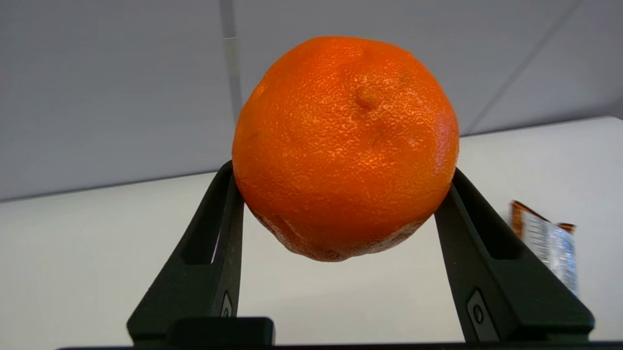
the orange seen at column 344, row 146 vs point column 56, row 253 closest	The orange seen at column 344, row 146.
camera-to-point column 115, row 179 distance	43.7 cm.
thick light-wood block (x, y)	Not in the image.
